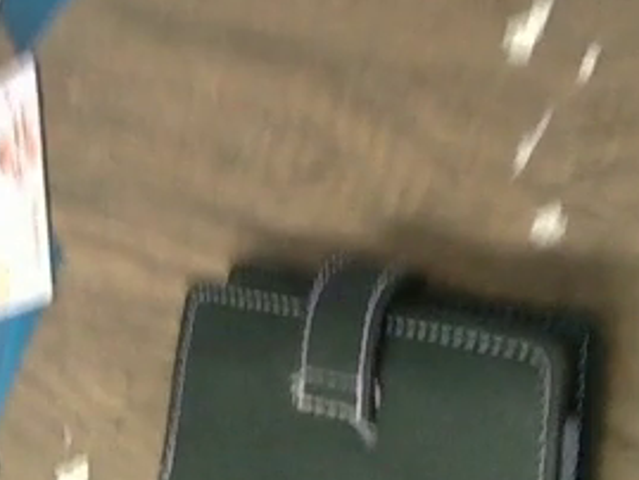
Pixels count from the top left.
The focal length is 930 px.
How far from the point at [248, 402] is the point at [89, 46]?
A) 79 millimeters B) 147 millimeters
B
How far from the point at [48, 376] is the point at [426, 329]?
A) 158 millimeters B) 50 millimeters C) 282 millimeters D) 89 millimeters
A
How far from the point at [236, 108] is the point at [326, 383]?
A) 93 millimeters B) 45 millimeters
A
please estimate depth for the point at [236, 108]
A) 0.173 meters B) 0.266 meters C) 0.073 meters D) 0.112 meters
B
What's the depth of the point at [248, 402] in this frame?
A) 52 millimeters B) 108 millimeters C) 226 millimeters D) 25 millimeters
C
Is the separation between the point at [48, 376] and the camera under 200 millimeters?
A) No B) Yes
A
